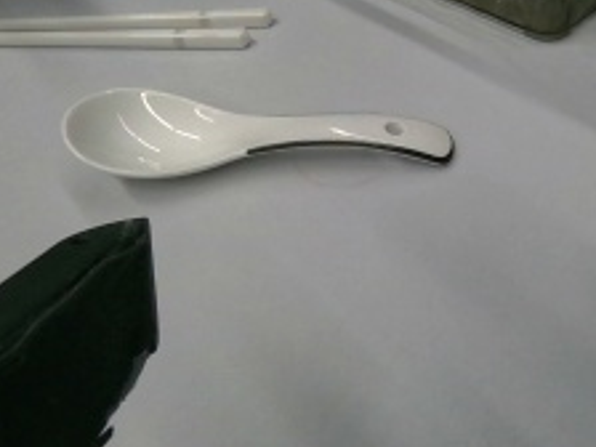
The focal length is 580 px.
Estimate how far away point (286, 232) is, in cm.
18.3
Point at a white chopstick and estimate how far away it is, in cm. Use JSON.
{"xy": [214, 38], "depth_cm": 25.8}
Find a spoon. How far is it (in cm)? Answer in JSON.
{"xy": [139, 134], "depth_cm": 21.0}
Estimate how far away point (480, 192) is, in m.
0.18
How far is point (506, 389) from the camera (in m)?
0.14
